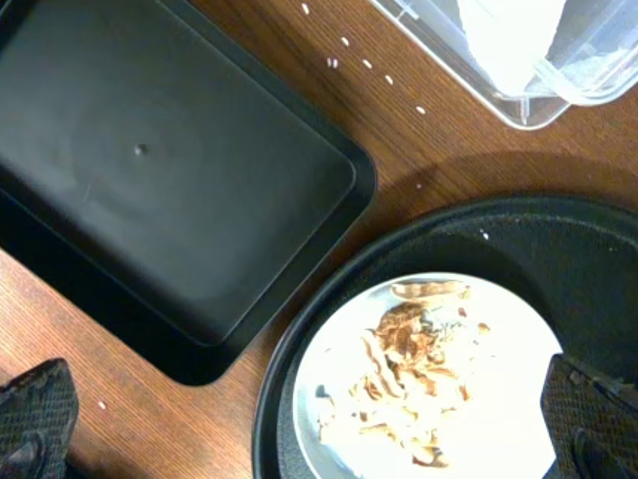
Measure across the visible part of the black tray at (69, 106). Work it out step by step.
True size ≈ 19.5 cm
Edge pixels: (23, 262), (208, 21)
Size in the image = √((208 - 23)² + (262 - 21)²) = 304 px
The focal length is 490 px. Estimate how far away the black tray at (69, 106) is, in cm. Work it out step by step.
Depth = focal length × true size / size in the image = 490 × 19.5 / 304 = 31.4 cm
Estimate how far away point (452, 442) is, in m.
0.342
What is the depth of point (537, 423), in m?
0.339
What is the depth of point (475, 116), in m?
0.320
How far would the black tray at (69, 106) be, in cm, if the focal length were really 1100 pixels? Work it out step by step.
Depth = focal length × true size / size in the image = 1100 × 19.5 / 304 = 70.6 cm
